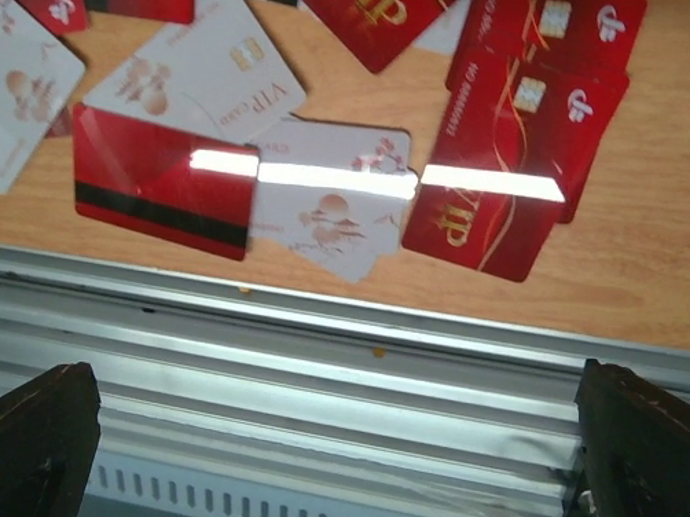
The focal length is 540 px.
**Question:** In a mirrored, selfie-style preview of this shot, which way from the bowed red card located at 524,123 is the red VIP card located at 186,190: left or right?
**Answer:** right

**Question:** Suppose the picture is spun 180°: on which side of the bowed red card located at 524,123 does the red VIP card located at 186,190 land, left or right?
**Answer:** right

